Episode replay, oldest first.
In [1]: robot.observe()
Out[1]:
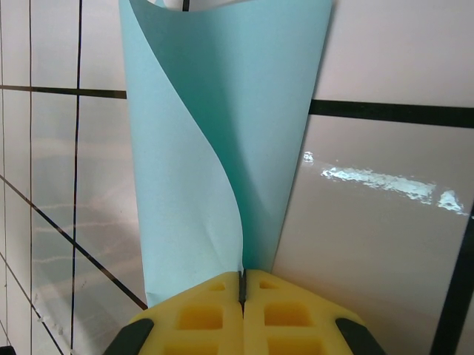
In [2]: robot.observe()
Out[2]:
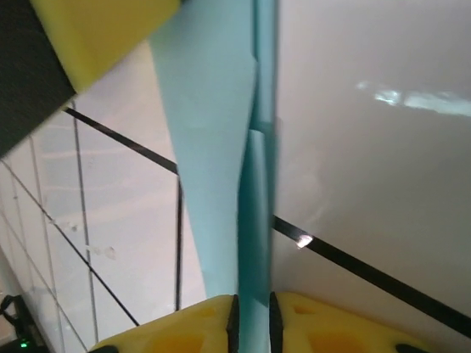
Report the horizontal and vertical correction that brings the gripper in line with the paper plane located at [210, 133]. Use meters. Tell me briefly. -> About 0.014 m to the left and 0.041 m up.
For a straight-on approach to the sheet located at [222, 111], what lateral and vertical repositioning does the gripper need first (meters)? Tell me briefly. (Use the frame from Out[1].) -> Roughly 0.007 m to the left and 0.051 m up.
